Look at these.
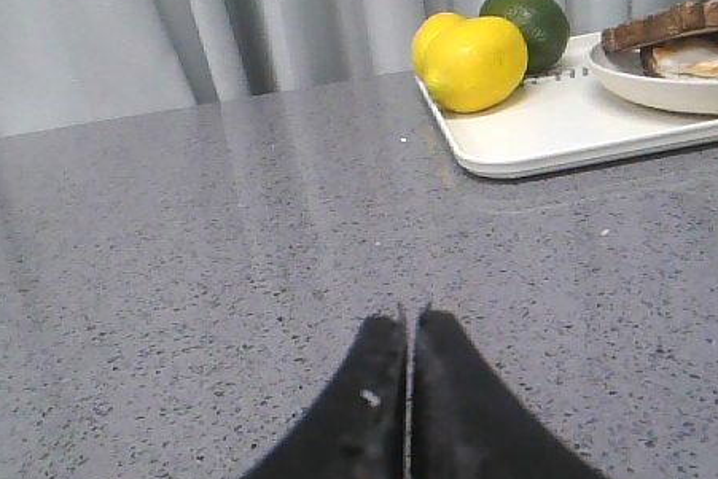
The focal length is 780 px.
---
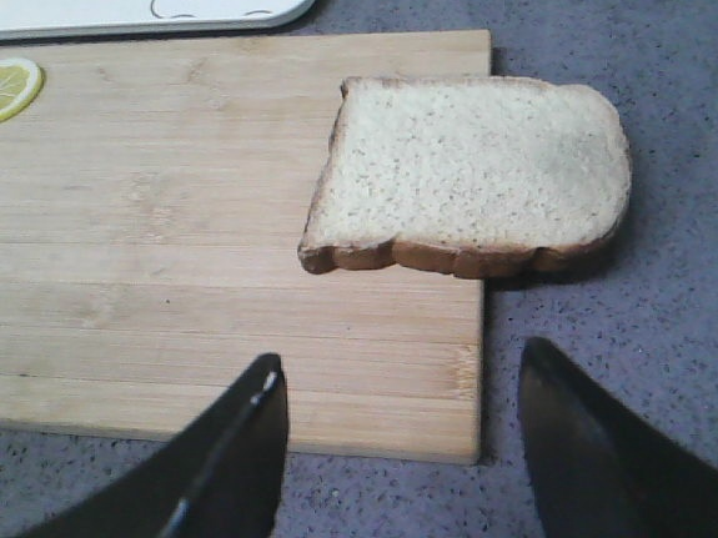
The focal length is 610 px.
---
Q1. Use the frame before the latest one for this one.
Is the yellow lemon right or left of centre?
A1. right

